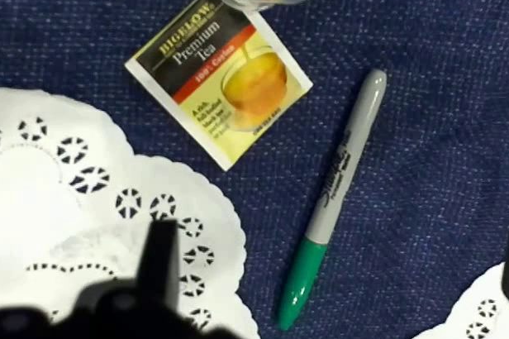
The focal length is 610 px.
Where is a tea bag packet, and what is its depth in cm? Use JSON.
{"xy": [221, 80], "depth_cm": 25.6}
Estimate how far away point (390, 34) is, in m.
0.27
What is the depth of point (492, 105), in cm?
29.1
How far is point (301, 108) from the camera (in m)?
0.27
